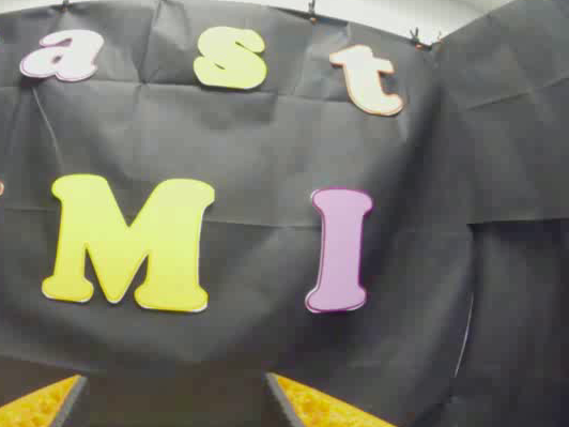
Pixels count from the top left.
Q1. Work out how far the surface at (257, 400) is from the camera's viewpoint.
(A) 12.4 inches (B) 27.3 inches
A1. B

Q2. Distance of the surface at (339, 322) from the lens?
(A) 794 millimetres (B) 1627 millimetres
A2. A

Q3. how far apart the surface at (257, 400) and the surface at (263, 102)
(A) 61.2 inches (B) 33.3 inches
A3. B

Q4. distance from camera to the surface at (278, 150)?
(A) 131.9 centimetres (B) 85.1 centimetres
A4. B

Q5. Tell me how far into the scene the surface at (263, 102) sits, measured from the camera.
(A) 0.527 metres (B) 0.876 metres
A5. B

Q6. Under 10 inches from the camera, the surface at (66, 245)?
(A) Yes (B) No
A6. B

